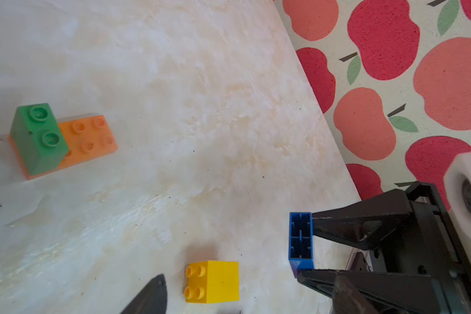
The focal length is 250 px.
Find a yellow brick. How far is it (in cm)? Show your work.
Location: (212, 276)
Endpoints: (187, 282), (238, 281)
Size in the image = √((238 − 187)² + (282 − 281)²) = 51 px
Actual size ≈ 4.8 cm
Depth = focal length × actual size / size in the image = 250 × 4.8 / 51 = 23.5 cm
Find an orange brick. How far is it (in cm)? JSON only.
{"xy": [88, 135], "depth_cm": 19.6}
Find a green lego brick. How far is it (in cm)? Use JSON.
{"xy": [37, 135], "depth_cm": 14.7}
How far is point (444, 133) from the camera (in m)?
0.564
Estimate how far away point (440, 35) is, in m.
0.526
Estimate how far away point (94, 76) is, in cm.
23.3
